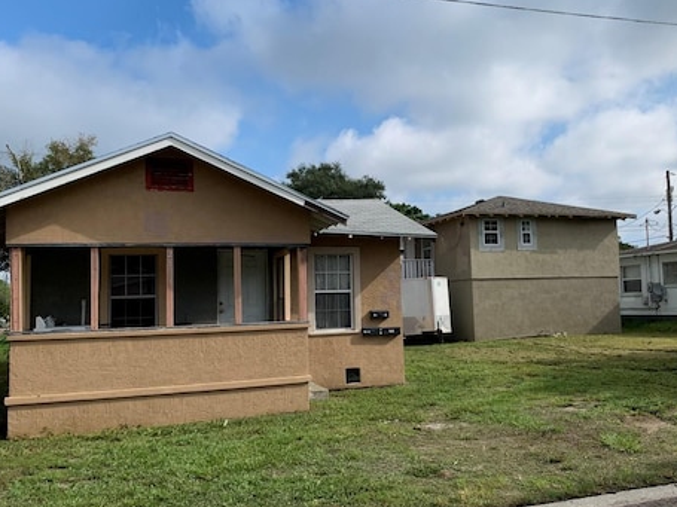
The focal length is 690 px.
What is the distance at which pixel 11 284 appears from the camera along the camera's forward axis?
9.40 metres

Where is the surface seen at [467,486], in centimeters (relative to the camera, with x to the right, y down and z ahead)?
(114, 205, 606)

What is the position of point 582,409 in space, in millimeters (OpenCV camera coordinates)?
(3349, 2144, 9343)

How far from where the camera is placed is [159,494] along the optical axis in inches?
243

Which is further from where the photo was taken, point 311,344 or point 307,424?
point 311,344

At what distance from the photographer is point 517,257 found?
938 inches

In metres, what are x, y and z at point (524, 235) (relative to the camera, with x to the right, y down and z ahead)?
(6.57, -0.63, 24.03)

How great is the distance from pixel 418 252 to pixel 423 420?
16738 millimetres

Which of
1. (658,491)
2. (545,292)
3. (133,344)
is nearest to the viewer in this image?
(658,491)

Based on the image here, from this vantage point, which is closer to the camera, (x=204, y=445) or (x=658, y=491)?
(x=658, y=491)

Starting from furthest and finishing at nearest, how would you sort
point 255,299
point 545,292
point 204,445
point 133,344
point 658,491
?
point 545,292 → point 255,299 → point 133,344 → point 204,445 → point 658,491

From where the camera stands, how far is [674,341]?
20167 mm

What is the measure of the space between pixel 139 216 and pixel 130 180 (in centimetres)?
52

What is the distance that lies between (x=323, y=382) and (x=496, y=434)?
4.97 metres

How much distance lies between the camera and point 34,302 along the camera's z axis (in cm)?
1198

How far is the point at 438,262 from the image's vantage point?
2571 centimetres

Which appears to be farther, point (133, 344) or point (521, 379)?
point (521, 379)

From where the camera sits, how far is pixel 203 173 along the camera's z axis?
10345 millimetres

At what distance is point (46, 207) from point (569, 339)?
16.9 meters

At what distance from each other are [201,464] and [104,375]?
306cm

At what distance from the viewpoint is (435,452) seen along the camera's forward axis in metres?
7.35

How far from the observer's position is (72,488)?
659 centimetres

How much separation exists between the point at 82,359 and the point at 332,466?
435 cm
